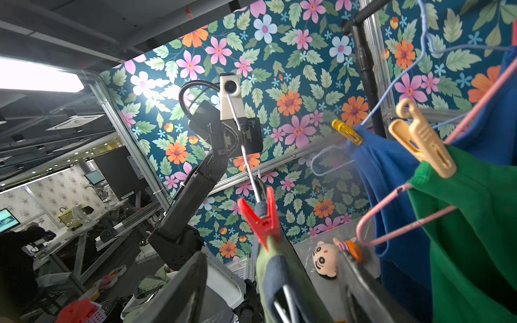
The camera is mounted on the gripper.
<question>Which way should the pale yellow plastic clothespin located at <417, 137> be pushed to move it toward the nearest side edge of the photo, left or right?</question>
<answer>right</answer>
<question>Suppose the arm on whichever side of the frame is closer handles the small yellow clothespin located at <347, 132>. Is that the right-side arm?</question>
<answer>yes</answer>
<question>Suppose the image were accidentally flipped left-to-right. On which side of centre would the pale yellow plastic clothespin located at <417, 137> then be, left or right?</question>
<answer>left</answer>
